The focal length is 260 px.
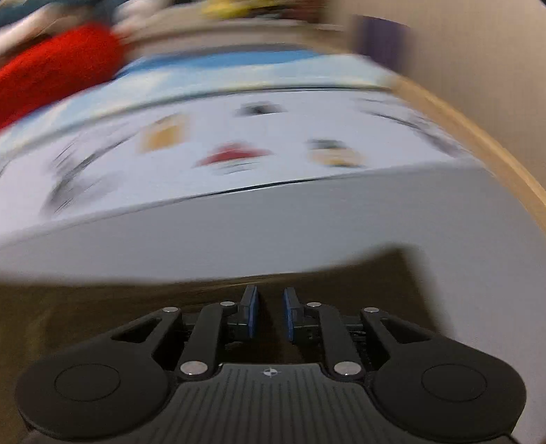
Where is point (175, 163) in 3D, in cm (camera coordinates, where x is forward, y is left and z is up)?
(31.1, 12.4, 7.5)

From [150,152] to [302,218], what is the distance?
0.239 metres

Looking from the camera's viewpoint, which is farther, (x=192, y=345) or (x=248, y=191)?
(x=248, y=191)

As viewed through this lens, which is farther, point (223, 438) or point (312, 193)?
point (312, 193)

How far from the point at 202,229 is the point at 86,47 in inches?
31.61

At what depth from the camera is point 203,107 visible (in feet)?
1.462

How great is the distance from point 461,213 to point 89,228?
43.5cm

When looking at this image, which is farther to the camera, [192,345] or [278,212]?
[278,212]

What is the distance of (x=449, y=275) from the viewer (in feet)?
0.661

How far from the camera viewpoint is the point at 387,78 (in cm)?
56.8

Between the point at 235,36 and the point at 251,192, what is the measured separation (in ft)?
3.712

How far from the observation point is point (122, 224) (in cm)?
23.5

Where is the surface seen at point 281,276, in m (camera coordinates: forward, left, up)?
(0.184, -0.006, -0.039)

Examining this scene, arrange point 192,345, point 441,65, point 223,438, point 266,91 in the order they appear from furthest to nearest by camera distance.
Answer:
point 441,65 → point 266,91 → point 192,345 → point 223,438

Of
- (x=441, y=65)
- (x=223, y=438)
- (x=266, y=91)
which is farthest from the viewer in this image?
(x=441, y=65)

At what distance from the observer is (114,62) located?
61.7 cm

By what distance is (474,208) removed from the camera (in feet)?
0.893

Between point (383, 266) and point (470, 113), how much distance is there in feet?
2.995

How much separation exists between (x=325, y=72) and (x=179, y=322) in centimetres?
71.8

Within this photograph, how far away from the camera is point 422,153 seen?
0.358m

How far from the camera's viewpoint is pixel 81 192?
273 millimetres

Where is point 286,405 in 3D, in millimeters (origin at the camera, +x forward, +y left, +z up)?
(44, -3, -38)

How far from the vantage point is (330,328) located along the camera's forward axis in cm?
7.8
